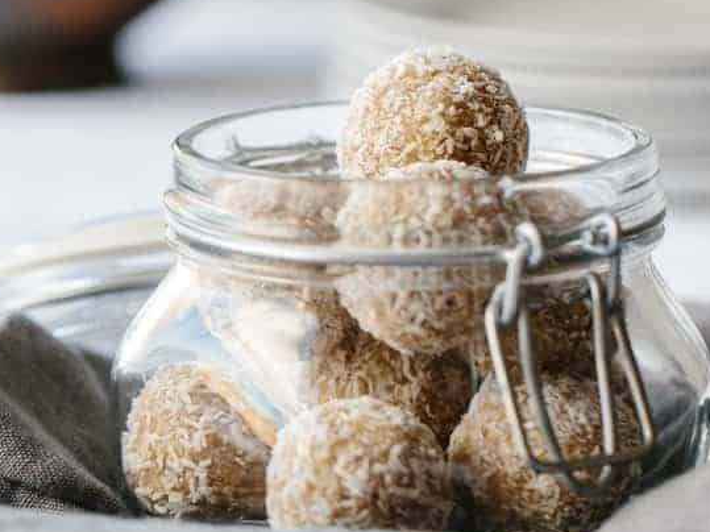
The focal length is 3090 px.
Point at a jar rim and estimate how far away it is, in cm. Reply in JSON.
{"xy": [311, 174], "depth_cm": 59.3}
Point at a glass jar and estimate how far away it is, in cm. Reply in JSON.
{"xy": [414, 321], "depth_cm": 54.3}
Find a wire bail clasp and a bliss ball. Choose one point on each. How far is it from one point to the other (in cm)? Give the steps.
Wire bail clasp: at (603, 335), depth: about 53.9 cm
Bliss ball: at (423, 227), depth: about 53.9 cm
Difference across the image: about 3.7 cm
Depth difference = 53.9 - 53.9 = 0.0 cm
Distance = sqrt(difference across the image^2 + depth difference^2) = sqrt(3.7^2 + 0.0^2) = 3.7 cm
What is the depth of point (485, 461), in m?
0.55
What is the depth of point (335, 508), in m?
0.53
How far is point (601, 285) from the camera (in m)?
0.54
